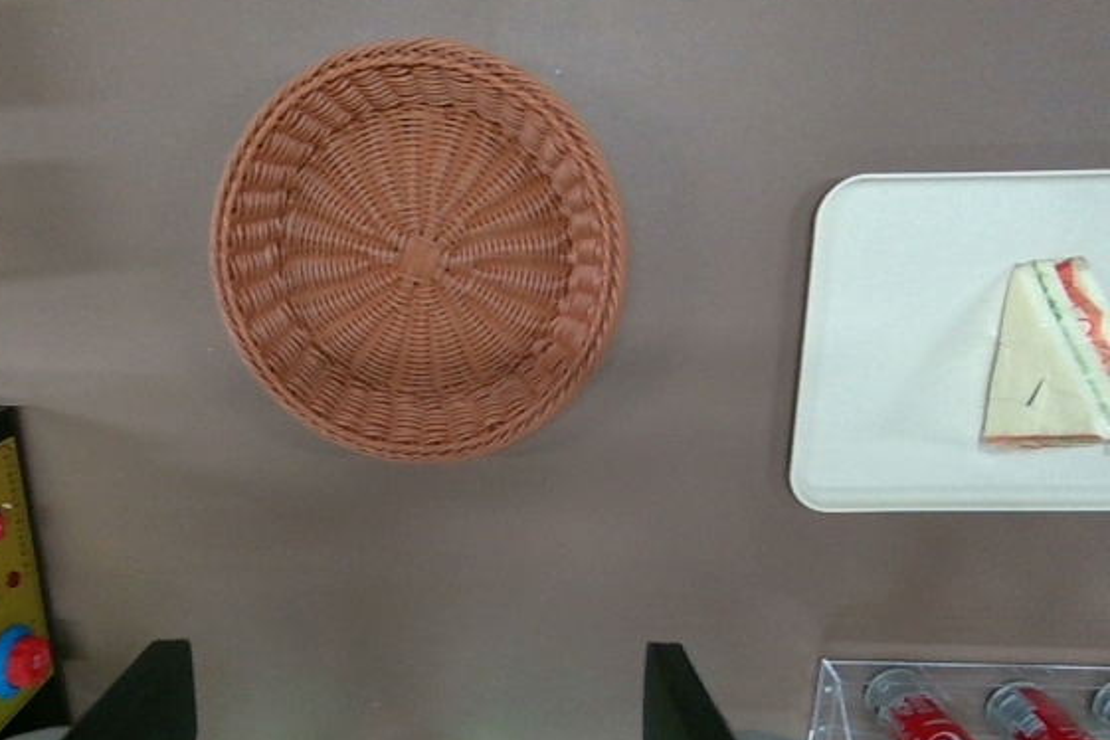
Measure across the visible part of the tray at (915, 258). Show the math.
Actual size ≈ 26.7 cm
Edges: (949, 175), (949, 509)
Size in the image = 509 - 175 = 334 px
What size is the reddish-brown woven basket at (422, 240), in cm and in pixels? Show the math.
Actual size ≈ 28.9 cm
Edges: (419, 40), (419, 458)
Size in the image = 458 - 40 = 418 px
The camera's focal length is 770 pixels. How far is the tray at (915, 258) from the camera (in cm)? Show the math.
Distance = focal length * actual size / size in the image = 770 * 26.7 / 334 = 61.6 cm
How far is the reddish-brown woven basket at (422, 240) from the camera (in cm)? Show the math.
Distance = focal length * actual size / size in the image = 770 * 28.9 / 418 = 53.2 cm
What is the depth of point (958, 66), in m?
0.539
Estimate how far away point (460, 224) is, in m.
0.572
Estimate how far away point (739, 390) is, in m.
0.612
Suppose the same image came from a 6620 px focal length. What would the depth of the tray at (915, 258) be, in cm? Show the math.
Distance = focal length * actual size / size in the image = 6620 * 26.7 / 334 = 529.2 cm
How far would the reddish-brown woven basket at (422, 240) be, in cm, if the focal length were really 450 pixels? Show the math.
Distance = focal length * actual size / size in the image = 450 * 28.9 / 418 = 31.1 cm
